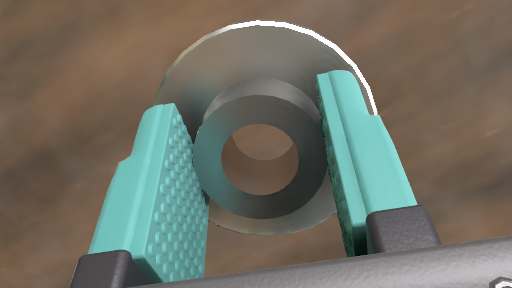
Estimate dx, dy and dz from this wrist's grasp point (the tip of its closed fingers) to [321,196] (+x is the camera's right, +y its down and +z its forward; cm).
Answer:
(2.3, 2.2, 1.7)

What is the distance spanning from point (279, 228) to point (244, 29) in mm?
74

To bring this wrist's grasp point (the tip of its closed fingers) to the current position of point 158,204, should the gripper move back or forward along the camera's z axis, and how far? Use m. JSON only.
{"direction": "back", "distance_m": 0.036}

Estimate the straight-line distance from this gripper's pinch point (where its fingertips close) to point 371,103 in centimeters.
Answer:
4.0

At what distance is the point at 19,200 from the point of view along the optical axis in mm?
268

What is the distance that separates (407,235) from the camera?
0.235ft

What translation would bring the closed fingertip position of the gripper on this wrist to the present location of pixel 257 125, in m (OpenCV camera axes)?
(0.000, -0.008, 0.108)

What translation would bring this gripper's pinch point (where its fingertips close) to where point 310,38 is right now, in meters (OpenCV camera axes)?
(0.017, -0.030, -0.002)

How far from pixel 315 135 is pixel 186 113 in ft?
0.152

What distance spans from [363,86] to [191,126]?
6.0 cm

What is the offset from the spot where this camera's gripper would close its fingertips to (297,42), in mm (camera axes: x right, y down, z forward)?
(13, -29, -2)

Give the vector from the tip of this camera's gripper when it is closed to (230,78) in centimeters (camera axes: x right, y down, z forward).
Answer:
(-0.9, -1.9, 0.4)

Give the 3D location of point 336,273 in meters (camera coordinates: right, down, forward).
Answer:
(0.013, 0.020, 0.064)

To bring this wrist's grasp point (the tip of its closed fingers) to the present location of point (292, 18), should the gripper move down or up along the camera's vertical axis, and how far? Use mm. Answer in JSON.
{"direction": "up", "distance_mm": 63}

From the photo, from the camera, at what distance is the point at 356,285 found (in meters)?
0.062

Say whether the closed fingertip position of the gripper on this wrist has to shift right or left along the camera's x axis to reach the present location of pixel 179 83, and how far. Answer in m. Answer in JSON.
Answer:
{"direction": "left", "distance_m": 0.026}

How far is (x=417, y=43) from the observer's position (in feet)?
0.711

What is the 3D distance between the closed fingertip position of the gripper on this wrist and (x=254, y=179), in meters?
0.017

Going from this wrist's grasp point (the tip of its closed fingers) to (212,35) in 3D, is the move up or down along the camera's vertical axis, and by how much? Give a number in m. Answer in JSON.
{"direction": "up", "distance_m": 0.032}

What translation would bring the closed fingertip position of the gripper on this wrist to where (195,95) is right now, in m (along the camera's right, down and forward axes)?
(-0.021, -0.013, 0.007)
